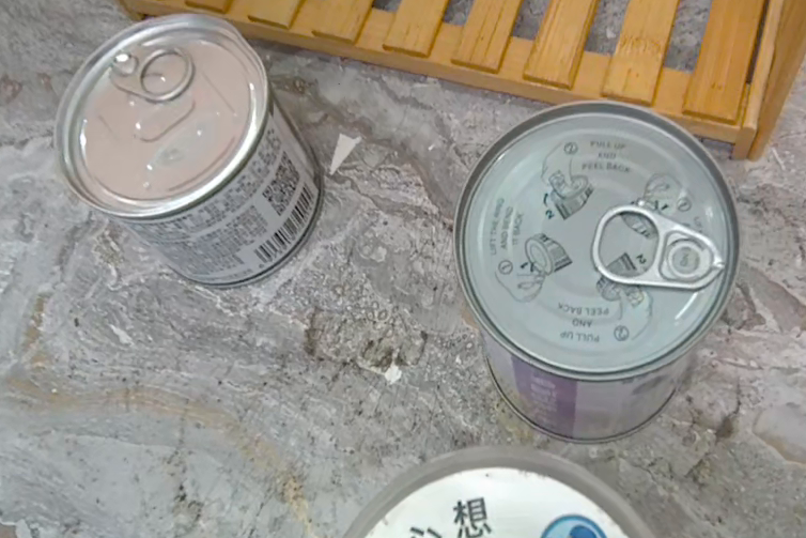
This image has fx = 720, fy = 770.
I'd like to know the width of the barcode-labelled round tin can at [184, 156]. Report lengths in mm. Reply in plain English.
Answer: The barcode-labelled round tin can at [184, 156]: about 70 millimeters.
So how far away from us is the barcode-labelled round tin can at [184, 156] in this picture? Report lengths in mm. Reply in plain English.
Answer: I'd estimate 243 millimeters.
